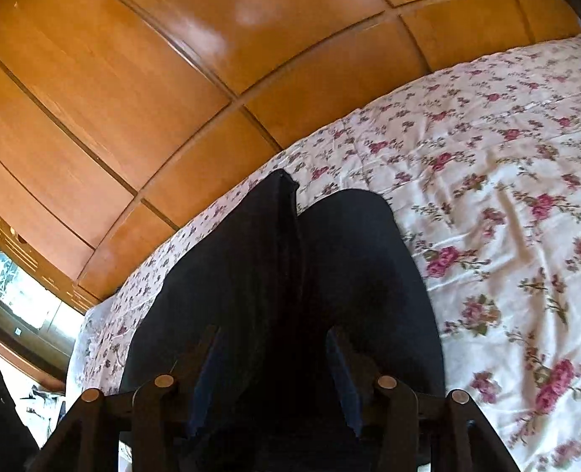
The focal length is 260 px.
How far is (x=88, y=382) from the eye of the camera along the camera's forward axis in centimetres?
44.5

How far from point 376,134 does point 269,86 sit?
251 millimetres

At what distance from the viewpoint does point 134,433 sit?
0.042 metres

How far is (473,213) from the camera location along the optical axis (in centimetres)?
16.3

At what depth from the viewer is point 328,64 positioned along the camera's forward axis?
416 millimetres

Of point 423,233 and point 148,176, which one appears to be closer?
point 423,233

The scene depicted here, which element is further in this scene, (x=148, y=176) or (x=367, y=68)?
(x=148, y=176)

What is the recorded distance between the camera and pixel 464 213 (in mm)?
170

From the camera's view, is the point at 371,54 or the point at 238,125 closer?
the point at 371,54

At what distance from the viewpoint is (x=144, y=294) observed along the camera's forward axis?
0.529m

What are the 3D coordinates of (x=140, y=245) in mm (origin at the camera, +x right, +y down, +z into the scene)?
(-490, 23, 746)

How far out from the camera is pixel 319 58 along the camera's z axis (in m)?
0.409

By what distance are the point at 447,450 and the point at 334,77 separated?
54.1 centimetres

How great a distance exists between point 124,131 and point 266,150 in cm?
35.7

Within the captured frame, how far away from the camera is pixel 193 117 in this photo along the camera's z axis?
1.616ft

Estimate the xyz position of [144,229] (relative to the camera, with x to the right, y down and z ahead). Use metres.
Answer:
(-0.444, -0.028, 0.702)

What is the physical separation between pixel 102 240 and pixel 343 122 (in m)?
0.839

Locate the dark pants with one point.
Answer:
(284,272)
